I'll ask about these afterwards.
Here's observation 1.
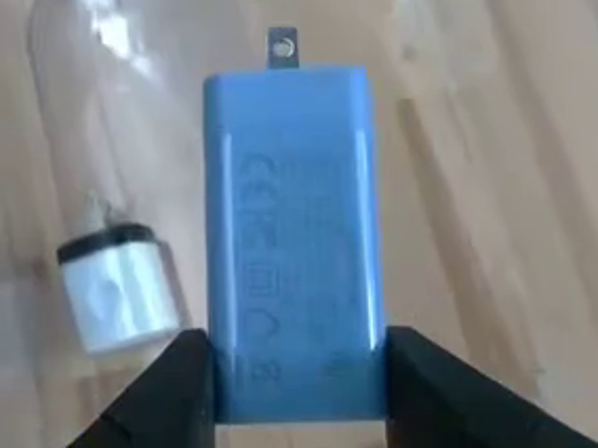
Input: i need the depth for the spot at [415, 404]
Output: 8.5 cm.
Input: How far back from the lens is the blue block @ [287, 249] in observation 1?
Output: 9.9 cm.
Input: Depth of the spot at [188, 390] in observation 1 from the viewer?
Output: 8.0 cm.
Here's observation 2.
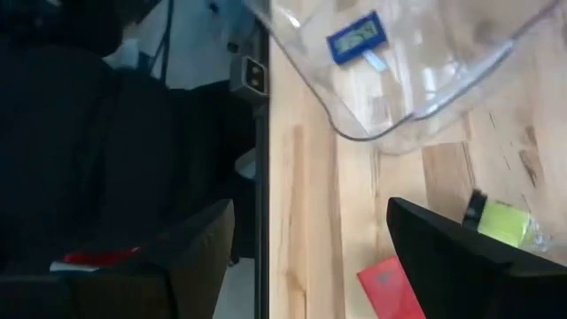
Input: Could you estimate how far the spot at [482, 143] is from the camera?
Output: 25.3 cm.
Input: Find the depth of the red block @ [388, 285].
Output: 24.4 cm.
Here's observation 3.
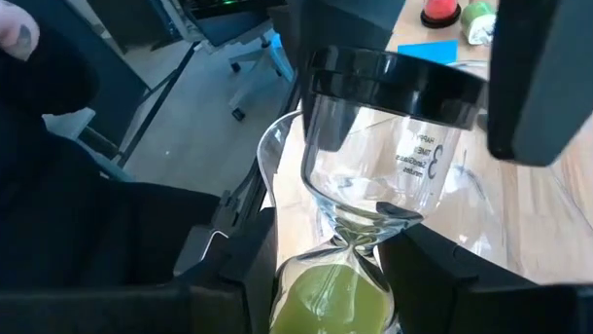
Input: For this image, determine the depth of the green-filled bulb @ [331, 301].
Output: 7.8 cm.
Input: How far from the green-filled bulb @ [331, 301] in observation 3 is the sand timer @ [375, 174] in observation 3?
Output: 3.3 cm.
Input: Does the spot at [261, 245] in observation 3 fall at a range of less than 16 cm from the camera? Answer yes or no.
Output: Yes.
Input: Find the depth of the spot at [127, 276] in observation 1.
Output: 20.4 cm.
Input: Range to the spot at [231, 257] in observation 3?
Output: 7.0 cm.
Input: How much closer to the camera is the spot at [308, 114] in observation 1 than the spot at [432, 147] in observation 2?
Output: 17.0 cm.
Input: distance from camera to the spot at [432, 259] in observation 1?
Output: 24.2 cm.
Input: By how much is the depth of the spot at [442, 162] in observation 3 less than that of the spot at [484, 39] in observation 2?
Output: 19.4 cm.
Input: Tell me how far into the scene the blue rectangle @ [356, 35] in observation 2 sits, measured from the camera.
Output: 32.4 cm.
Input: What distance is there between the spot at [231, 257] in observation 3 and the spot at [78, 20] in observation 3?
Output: 219.6 cm.
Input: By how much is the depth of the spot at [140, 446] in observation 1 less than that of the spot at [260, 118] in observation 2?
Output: 32.8 cm.
